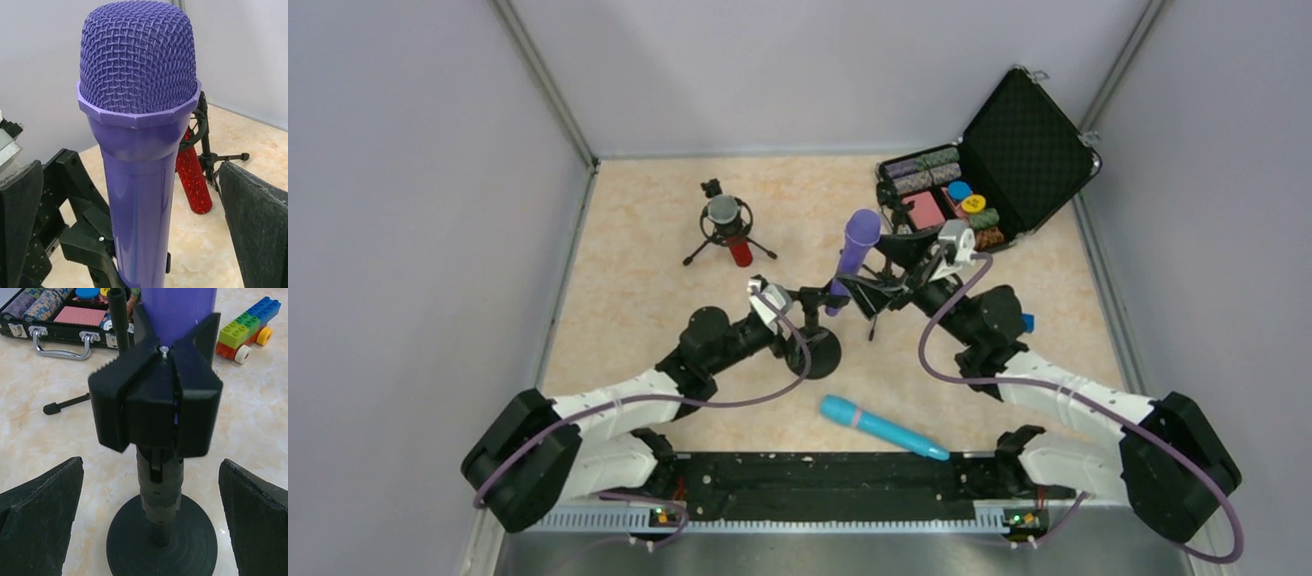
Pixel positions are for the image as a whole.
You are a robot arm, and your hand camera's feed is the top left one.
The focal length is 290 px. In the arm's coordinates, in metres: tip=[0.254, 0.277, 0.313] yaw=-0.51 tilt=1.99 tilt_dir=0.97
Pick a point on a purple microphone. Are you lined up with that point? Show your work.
Purple microphone: pixel (139, 99)
Going straight down, the gripper lands at: (155, 267)
Error right in the image ≈ 0.013 m, ignoring height (the point only appears left of the landing spot because of the viewpoint)
Error up in the image ≈ -0.034 m, ignoring height (the point only appears above the landing spot because of the viewpoint)
Image right, in the arm's axes = (cos(yaw), sin(yaw)) = (cos(-0.51), sin(-0.51)) = (0.873, -0.488)
Image up, in the arm's axes = (-sin(yaw), cos(yaw)) = (0.488, 0.873)
Move = error right × image right + error up × image up = 0.013 × (0.873, -0.488) + (-0.034) × (0.488, 0.873) = (-0.005, -0.036) m
New position = tip + move = (0.254, 0.277) + (-0.005, -0.036) = (0.249, 0.241) m
Distance to move = √((-0.005)² + (-0.036)²) = 0.036 m
Lined up (within 0.02 m)? 0.036 ≥ 0.02, so no
